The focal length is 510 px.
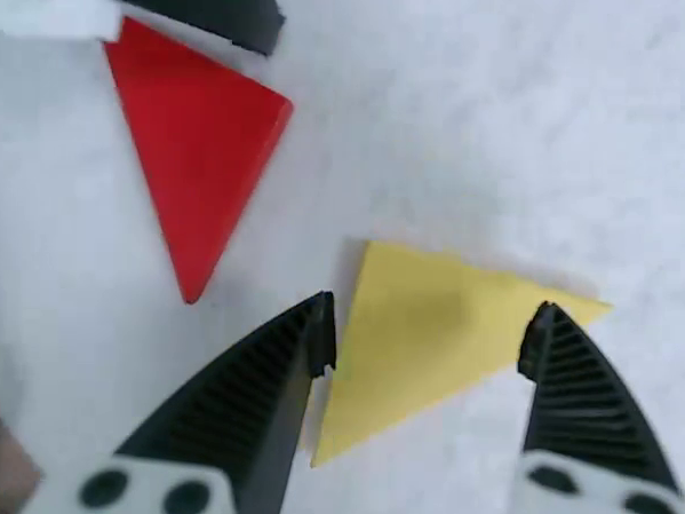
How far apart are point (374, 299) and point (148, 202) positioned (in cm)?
7.5

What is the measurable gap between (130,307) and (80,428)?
41mm

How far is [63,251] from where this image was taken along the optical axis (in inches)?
6.41

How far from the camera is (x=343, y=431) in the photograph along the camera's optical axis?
15.3 centimetres

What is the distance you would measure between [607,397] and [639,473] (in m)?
0.017

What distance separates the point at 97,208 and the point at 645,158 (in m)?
0.162

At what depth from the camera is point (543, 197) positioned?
0.479 ft

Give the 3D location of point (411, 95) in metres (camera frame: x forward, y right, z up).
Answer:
(0.149, 0.020, 0.047)

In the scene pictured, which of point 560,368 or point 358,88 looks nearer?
point 560,368

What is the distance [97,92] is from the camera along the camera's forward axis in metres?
0.160

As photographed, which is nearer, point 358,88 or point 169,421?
point 169,421

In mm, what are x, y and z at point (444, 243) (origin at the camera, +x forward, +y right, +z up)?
(149, 30, 4)

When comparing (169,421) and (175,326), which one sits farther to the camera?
(175,326)

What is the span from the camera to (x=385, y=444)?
0.153m

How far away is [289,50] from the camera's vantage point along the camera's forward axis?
153 mm

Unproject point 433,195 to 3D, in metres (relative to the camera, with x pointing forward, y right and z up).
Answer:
(0.150, 0.027, 0.018)

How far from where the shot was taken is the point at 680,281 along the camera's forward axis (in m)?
0.142

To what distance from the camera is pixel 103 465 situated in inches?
2.97

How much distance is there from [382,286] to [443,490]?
0.062 metres

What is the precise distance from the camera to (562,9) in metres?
0.144

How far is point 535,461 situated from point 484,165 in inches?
3.64
